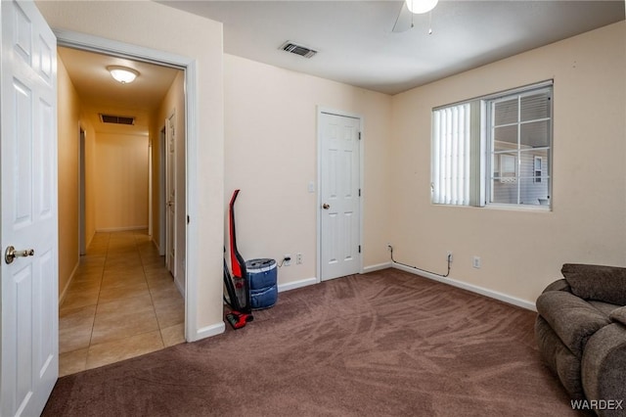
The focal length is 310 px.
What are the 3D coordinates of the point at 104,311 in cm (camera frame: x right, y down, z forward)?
(-203, 100, 299)

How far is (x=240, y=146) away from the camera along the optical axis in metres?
3.21

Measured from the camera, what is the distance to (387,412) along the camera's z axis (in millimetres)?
1654

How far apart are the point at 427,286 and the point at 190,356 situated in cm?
275

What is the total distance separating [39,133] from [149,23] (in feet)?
3.64

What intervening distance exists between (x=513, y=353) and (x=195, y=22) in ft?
11.3

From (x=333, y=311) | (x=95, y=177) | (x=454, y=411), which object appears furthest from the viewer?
(x=95, y=177)

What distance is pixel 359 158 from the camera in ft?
13.7

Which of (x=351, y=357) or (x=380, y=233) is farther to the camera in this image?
(x=380, y=233)

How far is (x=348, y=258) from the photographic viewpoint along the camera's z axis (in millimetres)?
4125

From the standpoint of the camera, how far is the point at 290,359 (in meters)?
2.15

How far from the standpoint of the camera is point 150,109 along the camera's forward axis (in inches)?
208

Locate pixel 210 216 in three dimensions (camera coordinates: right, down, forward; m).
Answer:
(-0.82, 0.07, 2.48)

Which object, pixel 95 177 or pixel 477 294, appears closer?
pixel 477 294

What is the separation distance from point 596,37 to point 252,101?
312cm

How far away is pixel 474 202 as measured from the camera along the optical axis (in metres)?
3.57

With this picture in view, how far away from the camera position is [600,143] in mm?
2604

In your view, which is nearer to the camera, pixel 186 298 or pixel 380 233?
pixel 186 298

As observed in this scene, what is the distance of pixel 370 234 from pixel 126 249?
459cm

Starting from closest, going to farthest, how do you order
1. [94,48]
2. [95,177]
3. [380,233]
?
[94,48] → [380,233] → [95,177]

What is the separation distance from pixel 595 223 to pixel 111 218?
9219 mm

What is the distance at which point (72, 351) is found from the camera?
89.1 inches

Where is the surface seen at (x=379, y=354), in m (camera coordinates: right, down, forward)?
(0.48, 1.05, 2.21)
